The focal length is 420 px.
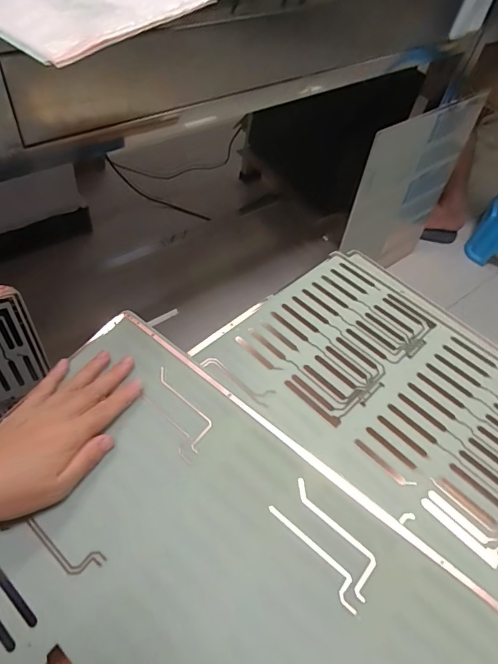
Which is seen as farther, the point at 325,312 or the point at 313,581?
the point at 325,312

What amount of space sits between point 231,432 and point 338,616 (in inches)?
5.90

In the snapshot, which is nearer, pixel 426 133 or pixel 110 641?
pixel 110 641

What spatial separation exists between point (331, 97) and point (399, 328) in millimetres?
1174

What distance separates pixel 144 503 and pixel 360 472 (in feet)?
0.632

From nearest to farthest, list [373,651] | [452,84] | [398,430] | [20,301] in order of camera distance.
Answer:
1. [373,651]
2. [398,430]
3. [20,301]
4. [452,84]

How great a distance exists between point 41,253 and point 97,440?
1027 millimetres

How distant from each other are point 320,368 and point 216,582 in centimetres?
22.7

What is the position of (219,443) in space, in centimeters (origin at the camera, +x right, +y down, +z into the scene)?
(-2.6, 9.5, 35.5)

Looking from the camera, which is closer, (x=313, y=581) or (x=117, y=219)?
(x=313, y=581)

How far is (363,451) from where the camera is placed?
39.7 cm

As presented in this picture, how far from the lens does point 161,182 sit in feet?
4.606

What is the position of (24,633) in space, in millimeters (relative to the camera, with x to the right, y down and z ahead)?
(-160, 214, 283)

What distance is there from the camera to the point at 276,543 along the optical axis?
315 millimetres

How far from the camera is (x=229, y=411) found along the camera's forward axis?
0.369m

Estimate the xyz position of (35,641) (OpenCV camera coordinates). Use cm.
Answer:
(-15.1, 21.8, 28.1)

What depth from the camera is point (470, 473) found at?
39.8 centimetres

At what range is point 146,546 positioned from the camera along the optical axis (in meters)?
0.315

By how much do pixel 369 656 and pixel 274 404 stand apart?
0.203 meters

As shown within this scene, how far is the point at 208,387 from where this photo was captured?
38.2cm

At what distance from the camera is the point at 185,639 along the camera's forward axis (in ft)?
0.935

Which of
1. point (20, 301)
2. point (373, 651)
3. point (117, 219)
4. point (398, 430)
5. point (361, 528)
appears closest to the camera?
point (373, 651)

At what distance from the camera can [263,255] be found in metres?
1.288
